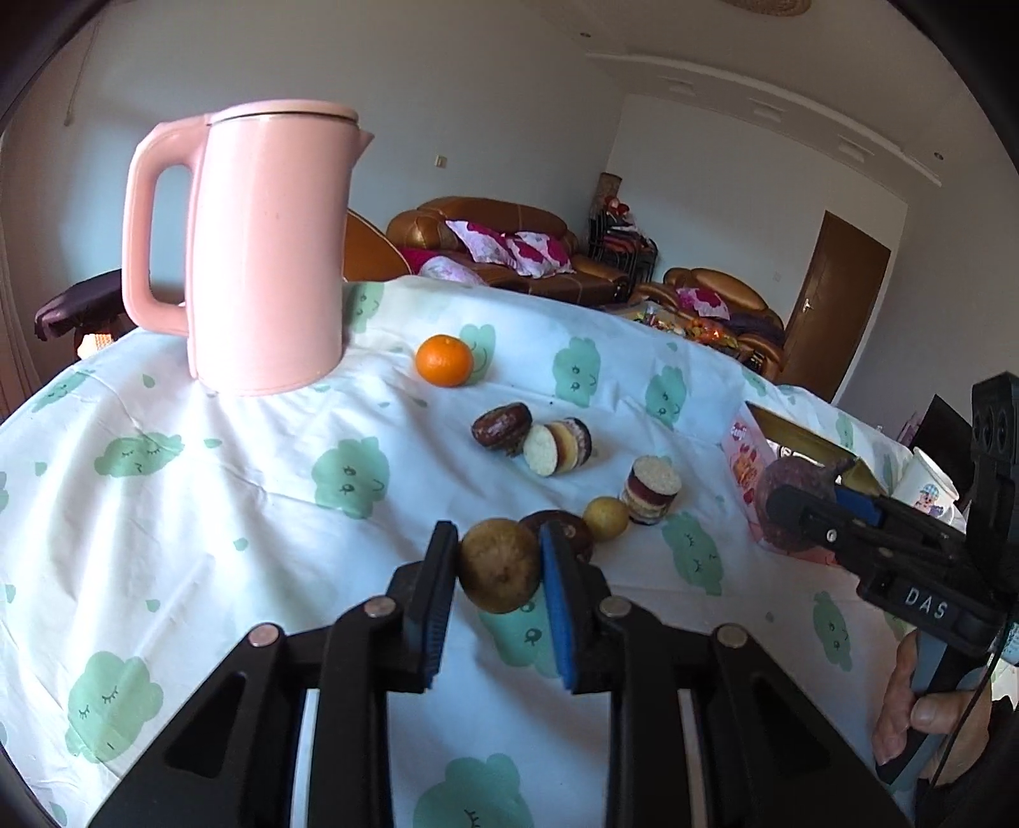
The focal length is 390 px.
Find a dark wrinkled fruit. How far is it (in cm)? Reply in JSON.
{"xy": [500, 429], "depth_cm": 23.9}
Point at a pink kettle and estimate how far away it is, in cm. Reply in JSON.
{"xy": [260, 317], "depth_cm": 22.7}
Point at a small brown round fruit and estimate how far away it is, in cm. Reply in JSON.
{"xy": [500, 558], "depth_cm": 10.5}
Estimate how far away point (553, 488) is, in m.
0.240
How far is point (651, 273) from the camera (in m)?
3.966
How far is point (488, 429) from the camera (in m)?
0.242
